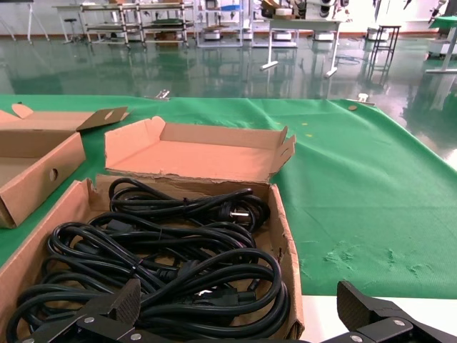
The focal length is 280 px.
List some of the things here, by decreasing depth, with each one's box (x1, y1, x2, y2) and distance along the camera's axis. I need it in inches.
brown cardboard box: [155, 32, 181, 46]; 175.3 in
metal rolling cart: [81, 4, 144, 49]; 174.8 in
metal rolling cart: [194, 0, 243, 48]; 167.5 in
metal rolling cart: [124, 2, 194, 47]; 165.8 in
metal rolling cart: [248, 0, 299, 48]; 165.4 in
black stool: [372, 24, 401, 59]; 159.2 in
white folding table: [261, 19, 341, 78]; 104.8 in
brown cardboard box: [0, 104, 127, 228]; 18.7 in
black power cable: [6, 179, 291, 343]; 9.5 in

